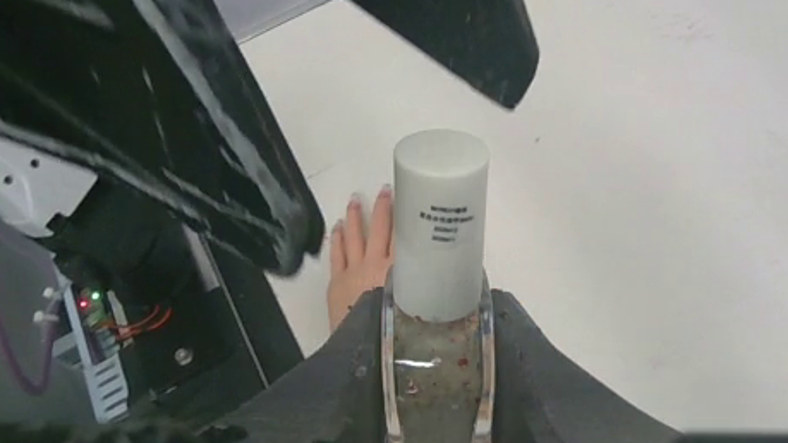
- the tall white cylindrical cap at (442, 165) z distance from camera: 0.104 m.
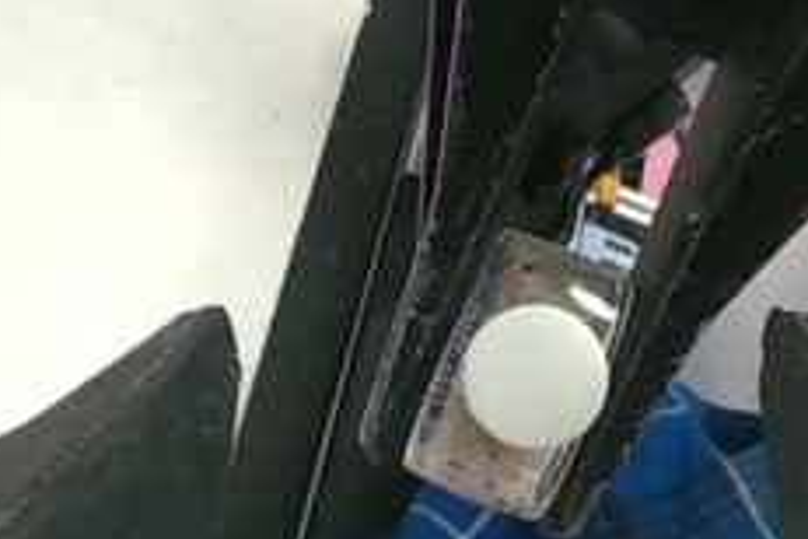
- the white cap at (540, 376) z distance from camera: 0.173 m.
